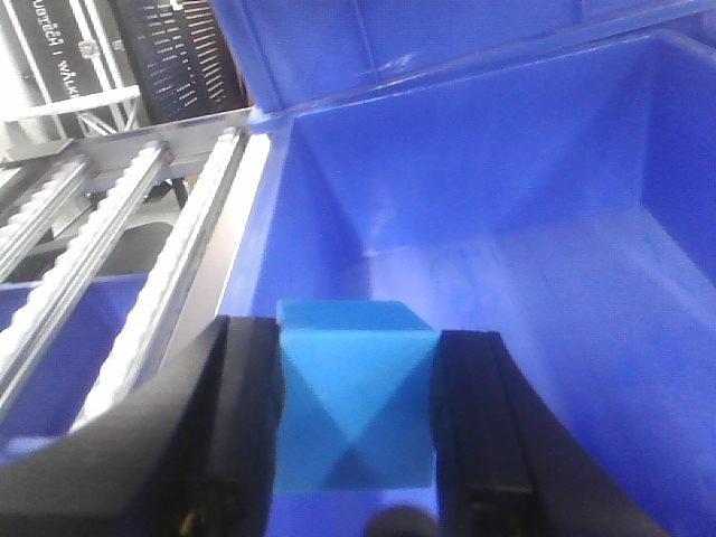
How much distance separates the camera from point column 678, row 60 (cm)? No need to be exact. Point column 678, row 60 sits about 44 centimeters away.
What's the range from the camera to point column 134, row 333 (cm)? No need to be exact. Maybe 57 centimeters.
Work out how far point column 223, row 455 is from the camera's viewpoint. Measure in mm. Roughly 80 millimeters from the viewpoint.
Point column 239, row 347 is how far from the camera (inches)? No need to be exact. The camera is 4 inches from point column 239, row 347.
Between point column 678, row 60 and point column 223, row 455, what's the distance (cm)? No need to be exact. My estimate is 49 centimeters.
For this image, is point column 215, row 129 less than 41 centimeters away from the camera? no
